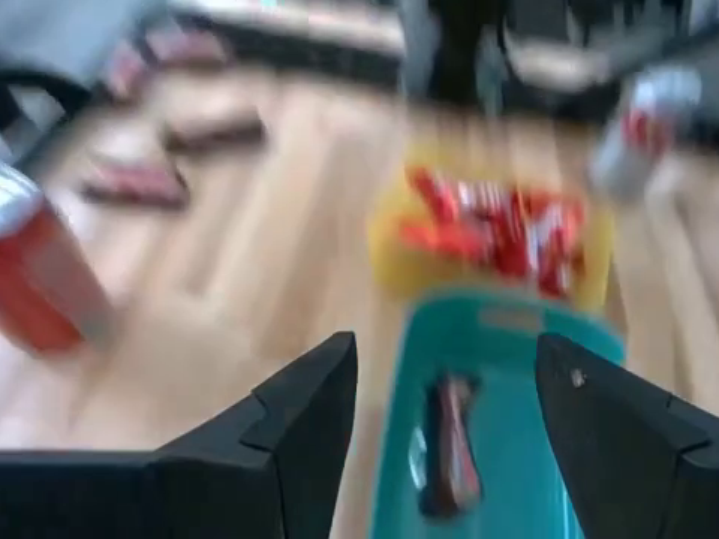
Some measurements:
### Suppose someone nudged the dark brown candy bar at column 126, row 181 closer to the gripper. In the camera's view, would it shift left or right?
right

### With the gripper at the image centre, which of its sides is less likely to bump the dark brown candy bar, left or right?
right

